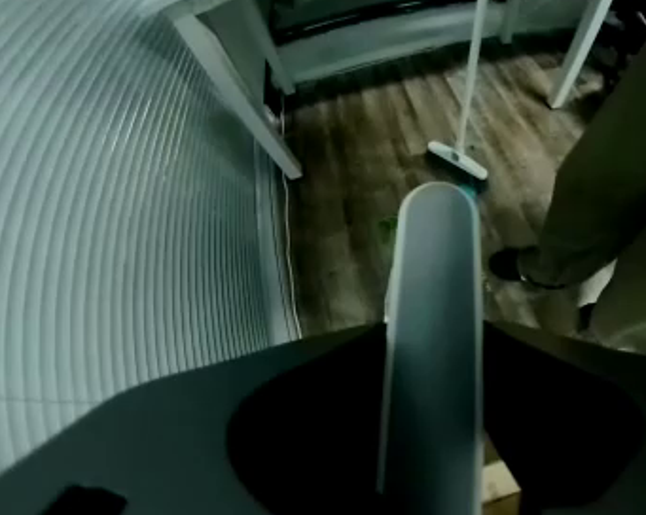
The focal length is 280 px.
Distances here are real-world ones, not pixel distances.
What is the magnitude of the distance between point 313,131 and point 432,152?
50.4 centimetres

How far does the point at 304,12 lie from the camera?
1355mm

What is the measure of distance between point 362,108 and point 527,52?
2.961 ft

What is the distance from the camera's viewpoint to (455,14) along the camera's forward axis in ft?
3.194

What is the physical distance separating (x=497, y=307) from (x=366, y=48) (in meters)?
1.261

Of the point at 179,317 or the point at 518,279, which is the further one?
the point at 518,279

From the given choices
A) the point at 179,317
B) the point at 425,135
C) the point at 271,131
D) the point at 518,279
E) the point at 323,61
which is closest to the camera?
the point at 179,317

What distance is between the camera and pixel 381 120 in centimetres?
103.6

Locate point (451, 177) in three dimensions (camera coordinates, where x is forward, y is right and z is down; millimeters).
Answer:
(884, 435, -274)

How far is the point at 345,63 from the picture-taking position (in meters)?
1.145

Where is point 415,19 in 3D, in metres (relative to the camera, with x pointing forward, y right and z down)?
(1.047, 0.373, -1.166)

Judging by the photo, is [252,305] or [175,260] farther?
[252,305]

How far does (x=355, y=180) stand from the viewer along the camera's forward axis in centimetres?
100.4

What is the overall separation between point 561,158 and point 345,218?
2.786ft

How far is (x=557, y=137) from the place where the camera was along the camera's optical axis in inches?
30.29

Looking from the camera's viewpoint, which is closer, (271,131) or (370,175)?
(271,131)

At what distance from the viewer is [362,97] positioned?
1099mm

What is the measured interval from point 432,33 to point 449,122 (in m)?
0.573

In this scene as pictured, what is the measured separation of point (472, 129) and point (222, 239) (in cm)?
93.9

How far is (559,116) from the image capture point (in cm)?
77.9

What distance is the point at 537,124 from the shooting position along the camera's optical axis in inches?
32.04

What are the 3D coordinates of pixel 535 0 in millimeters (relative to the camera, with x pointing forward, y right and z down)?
(882, 1100, -1466)

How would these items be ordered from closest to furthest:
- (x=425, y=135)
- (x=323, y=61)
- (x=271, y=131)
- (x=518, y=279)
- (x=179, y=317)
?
(x=179, y=317) < (x=518, y=279) < (x=271, y=131) < (x=425, y=135) < (x=323, y=61)
